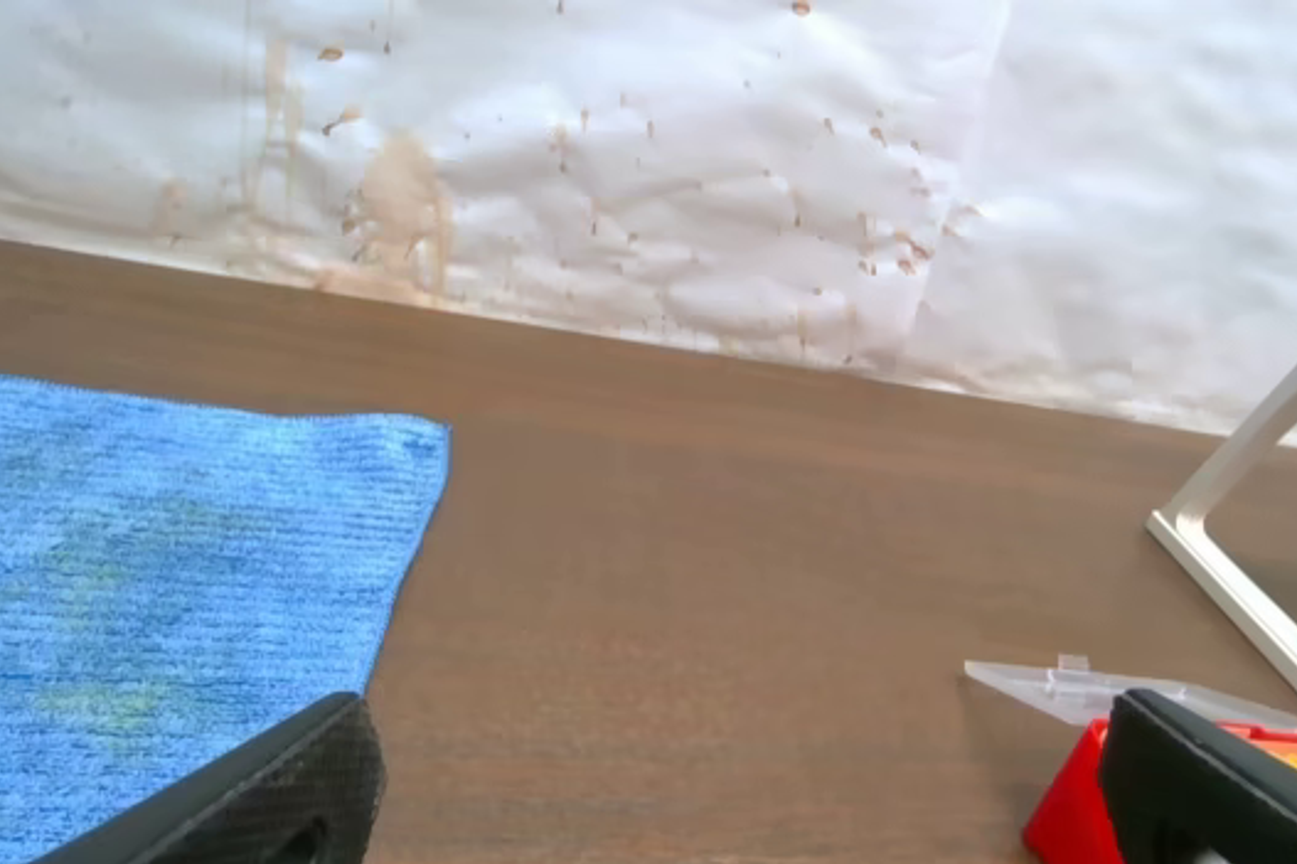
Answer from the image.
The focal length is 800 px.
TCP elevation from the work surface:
17.0 cm.
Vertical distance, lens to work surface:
24.7 cm.
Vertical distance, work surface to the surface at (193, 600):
0.0 cm.
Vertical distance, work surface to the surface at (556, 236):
6.6 cm.
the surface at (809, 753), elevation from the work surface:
0.0 cm.
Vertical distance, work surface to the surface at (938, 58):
23.7 cm.
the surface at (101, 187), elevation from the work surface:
4.5 cm.
